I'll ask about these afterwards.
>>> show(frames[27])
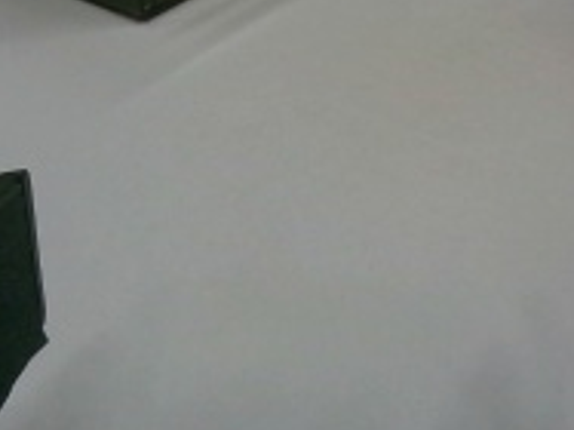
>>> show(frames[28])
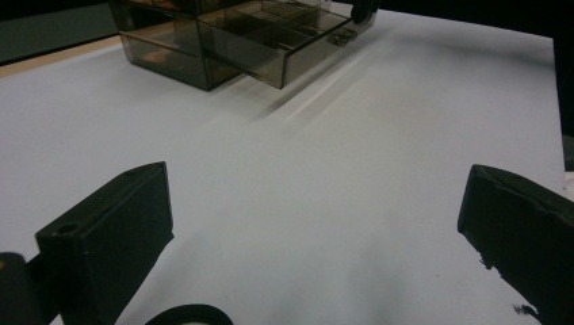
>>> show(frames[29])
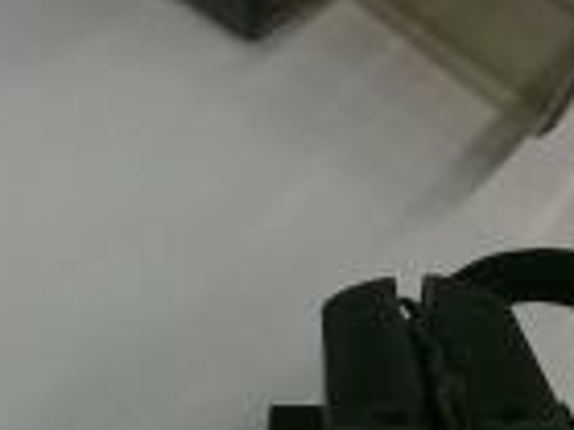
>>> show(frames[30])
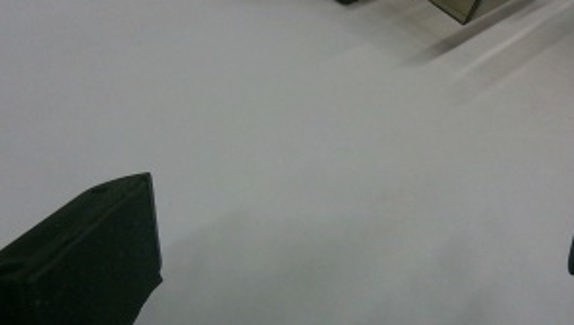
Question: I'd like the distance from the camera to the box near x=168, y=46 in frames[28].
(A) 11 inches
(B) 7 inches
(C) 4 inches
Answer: A

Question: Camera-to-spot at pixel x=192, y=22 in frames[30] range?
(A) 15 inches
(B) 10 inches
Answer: B

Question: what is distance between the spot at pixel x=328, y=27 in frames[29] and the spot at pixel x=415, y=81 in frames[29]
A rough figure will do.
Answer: 1 inch

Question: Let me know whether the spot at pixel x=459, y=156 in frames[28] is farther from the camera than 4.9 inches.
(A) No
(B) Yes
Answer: B

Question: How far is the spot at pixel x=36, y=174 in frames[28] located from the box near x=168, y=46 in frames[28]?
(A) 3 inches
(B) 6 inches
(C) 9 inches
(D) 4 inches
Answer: B

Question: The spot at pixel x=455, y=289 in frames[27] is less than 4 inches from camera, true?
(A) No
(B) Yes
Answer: A

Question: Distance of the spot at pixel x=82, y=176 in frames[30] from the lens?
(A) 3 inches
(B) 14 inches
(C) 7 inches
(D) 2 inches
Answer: C

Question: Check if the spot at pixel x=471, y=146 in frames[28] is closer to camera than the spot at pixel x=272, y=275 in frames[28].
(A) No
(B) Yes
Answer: A

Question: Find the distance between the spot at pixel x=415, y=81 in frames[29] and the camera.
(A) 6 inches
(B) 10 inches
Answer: B

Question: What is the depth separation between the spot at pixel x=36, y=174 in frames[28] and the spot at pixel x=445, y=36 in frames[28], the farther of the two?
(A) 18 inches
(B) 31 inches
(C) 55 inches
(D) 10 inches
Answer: D

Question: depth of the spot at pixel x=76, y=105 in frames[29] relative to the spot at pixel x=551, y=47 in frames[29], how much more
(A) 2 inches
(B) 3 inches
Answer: A

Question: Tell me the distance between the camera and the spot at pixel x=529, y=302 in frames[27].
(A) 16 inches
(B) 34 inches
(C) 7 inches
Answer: C

